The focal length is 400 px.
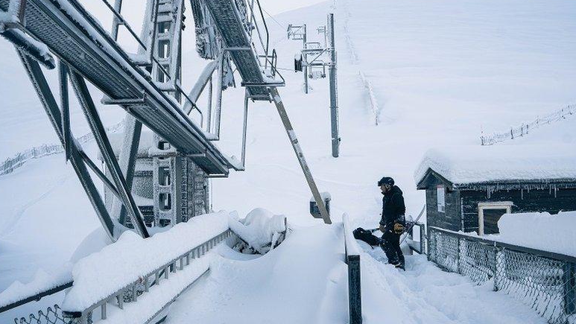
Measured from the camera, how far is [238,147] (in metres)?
24.6

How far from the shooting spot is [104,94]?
4811 millimetres

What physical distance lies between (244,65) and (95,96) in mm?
46713

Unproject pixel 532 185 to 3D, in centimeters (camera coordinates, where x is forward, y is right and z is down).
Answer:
(940, 589, 56)

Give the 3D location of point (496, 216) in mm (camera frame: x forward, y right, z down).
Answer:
(9603, 5128, 1337)

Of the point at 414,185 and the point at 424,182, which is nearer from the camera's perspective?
the point at 424,182

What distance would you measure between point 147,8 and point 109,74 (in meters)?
2.94

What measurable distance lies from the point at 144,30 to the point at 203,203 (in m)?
3.82

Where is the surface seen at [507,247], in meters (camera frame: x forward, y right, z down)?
(4.89, 2.76, 1.08)

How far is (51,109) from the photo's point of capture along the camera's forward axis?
14.6 feet

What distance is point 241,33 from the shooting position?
784 centimetres

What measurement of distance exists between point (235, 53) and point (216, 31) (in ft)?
2.17

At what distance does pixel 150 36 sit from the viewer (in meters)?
5.20

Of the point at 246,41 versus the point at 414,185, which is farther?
the point at 414,185

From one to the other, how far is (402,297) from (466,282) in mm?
1469

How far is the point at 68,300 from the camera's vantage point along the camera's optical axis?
2.64 metres

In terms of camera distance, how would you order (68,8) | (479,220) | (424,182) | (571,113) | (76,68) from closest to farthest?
(68,8)
(76,68)
(479,220)
(424,182)
(571,113)

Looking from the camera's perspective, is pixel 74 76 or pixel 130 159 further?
pixel 130 159

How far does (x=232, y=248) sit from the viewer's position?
23.4 ft

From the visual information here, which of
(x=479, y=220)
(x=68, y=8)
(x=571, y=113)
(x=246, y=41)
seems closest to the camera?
(x=68, y=8)

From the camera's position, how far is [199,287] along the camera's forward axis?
5.31 meters

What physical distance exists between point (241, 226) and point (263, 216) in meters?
0.51

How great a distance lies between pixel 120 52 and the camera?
406cm
